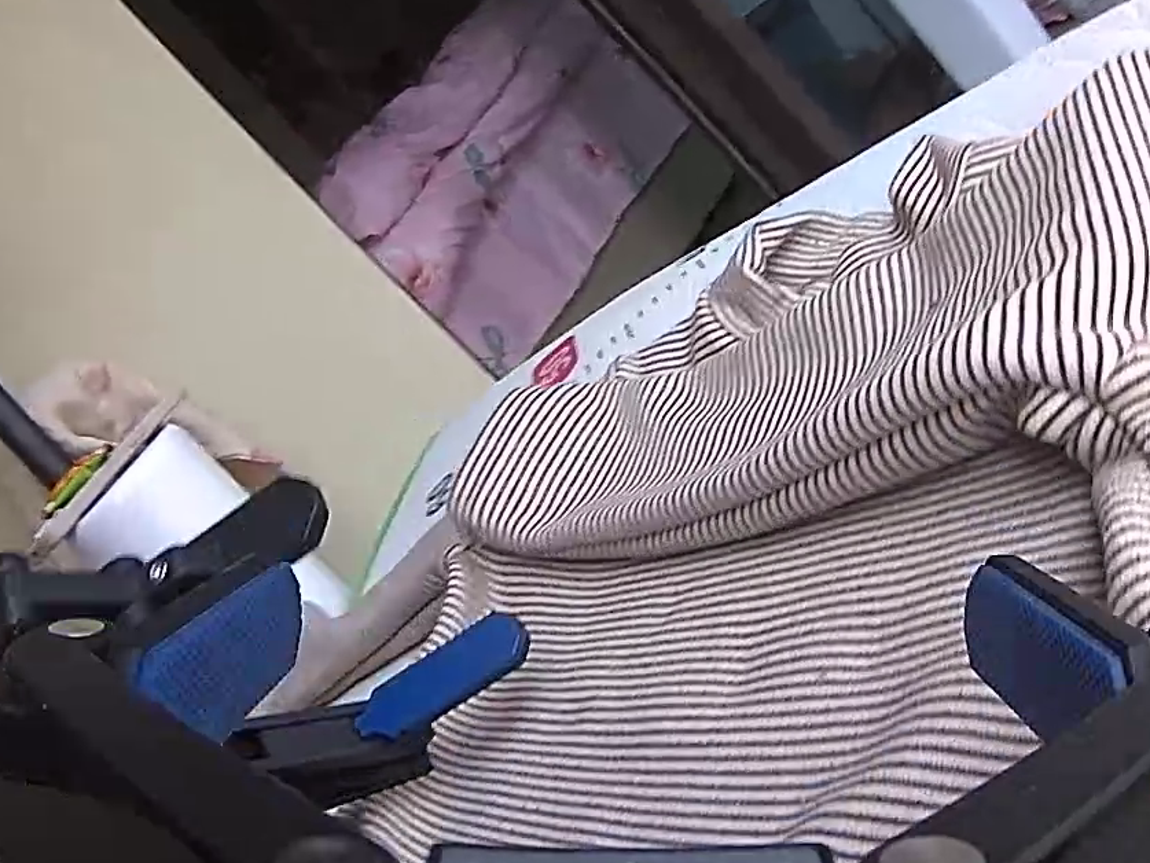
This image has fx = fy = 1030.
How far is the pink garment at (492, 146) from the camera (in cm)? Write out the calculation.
True size ≈ 50.5 cm
Endpoints: (423, 79), (598, 249)
Size in the image = √((598 - 423)² + (249 - 79)²) = 244 px
Distance = focal length · true size / size in the image = 1030 · 50.5 / 244 = 213.2 cm
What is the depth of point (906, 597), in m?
0.228
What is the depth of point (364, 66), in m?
2.118
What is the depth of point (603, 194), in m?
2.200
